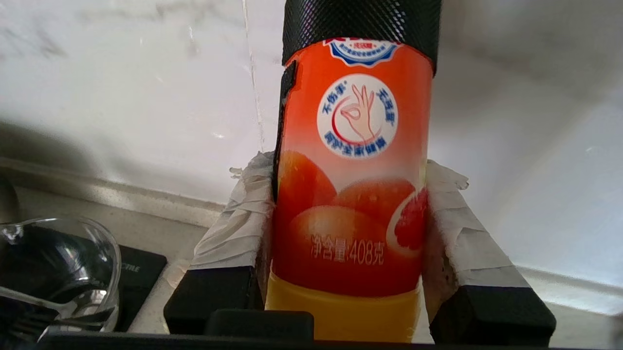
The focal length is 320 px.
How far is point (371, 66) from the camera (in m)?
0.102
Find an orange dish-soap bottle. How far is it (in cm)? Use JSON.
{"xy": [357, 79], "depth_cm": 10.2}
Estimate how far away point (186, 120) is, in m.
0.337
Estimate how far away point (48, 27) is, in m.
0.284
